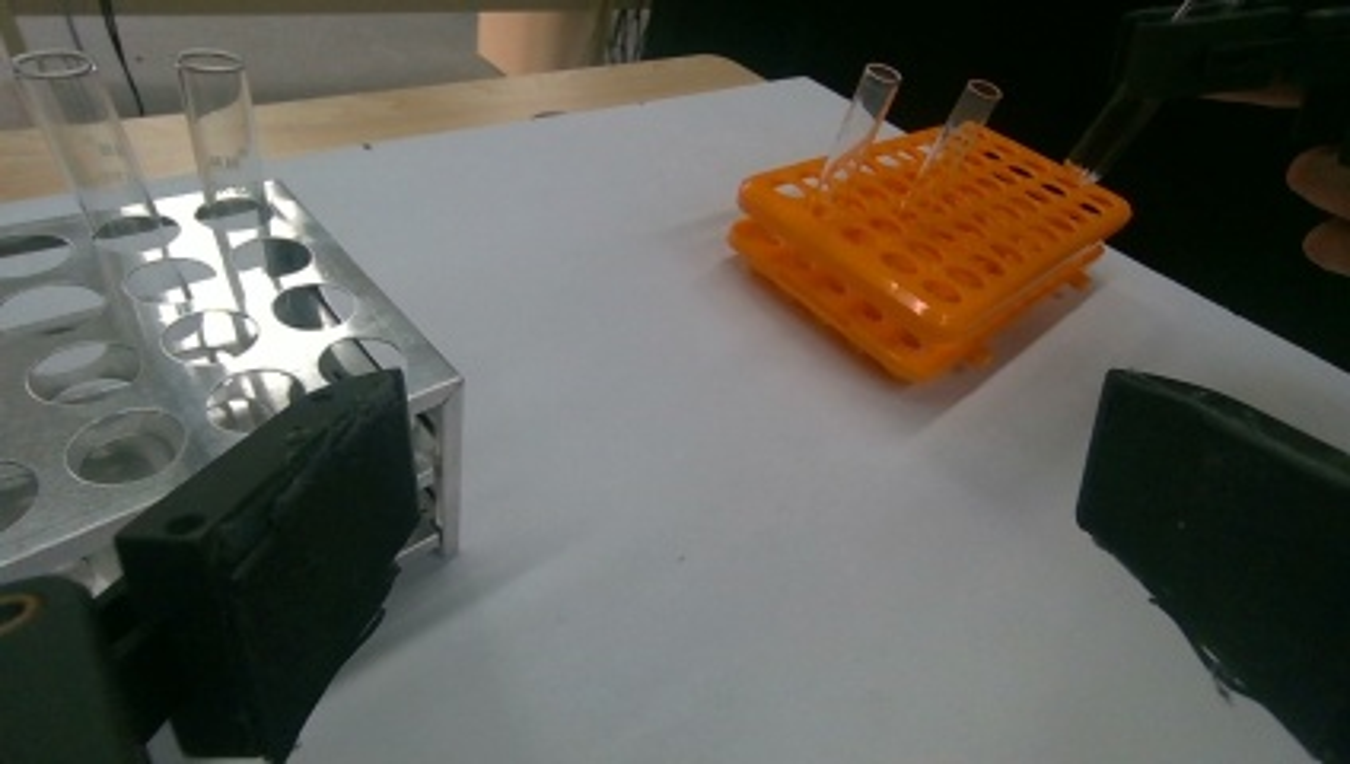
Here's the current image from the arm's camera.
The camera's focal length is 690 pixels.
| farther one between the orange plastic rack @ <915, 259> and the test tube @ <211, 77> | the orange plastic rack |
